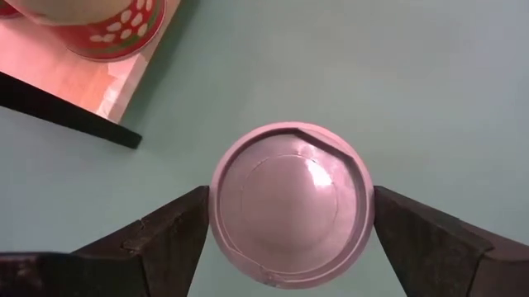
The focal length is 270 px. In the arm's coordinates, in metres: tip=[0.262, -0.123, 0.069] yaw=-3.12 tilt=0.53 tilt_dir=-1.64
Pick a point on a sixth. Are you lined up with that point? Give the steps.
Sixth: at (288, 205)
Spot straight below the gripper: (291, 197)
Offset right in the image ≈ -0.003 m
Offset up in the image ≈ -0.003 m
Image right, in the arm's axes = (cos(yaw), sin(yaw)) = (cos(-3.12), sin(-3.12)) = (-1.000, -0.022)
Image up, in the arm's axes = (-sin(yaw), cos(yaw)) = (0.022, -1.000)
Move = offset right · image right + offset up · image up = -0.003 · (-1.000, -0.022) + (-0.003) · (0.022, -1.000) = (0.003, 0.003) m
Target = tip + move = (0.262, -0.123) + (0.003, 0.003) = (0.265, -0.120) m
Length of the move = √(0.003² + 0.003²) = 0.004 m
Lined up (within 0.02 m)? 0.004 < 0.02, so yes
